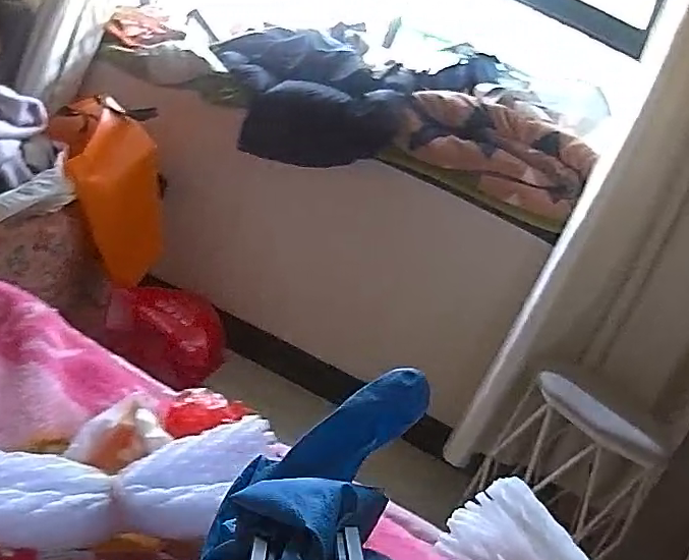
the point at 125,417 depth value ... 0.31 meters
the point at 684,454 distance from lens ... 1.35 meters
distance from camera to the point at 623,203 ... 1.25 meters
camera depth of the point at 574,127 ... 1.52 meters
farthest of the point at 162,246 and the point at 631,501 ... the point at 162,246
